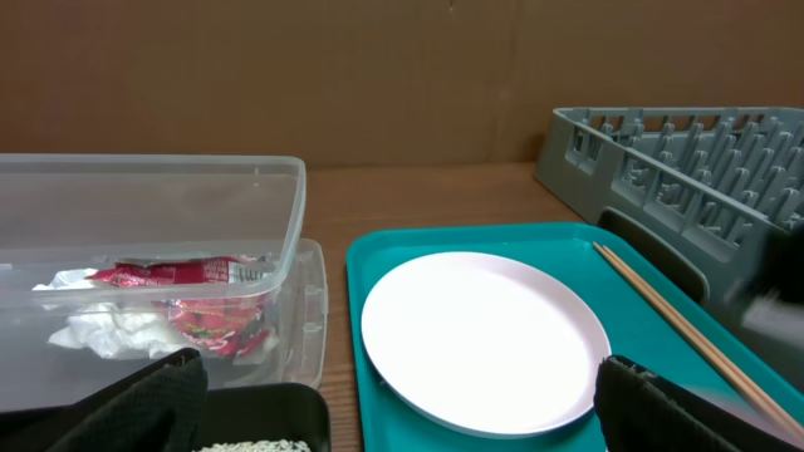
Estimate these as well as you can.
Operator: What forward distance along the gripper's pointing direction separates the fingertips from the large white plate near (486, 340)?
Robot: Approx. 17.8 centimeters
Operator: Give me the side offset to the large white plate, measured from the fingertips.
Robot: 6.5 centimeters right
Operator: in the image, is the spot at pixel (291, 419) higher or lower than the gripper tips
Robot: Lower
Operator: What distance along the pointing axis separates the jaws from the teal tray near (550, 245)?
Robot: Approx. 32.8 centimeters
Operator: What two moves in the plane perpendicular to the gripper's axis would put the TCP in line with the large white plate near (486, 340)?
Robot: 6.5 centimeters right, 14.9 centimeters down
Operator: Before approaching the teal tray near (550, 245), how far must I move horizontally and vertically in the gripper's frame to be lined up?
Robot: 16.3 centimeters right, 14.5 centimeters down
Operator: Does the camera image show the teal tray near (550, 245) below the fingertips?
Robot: No
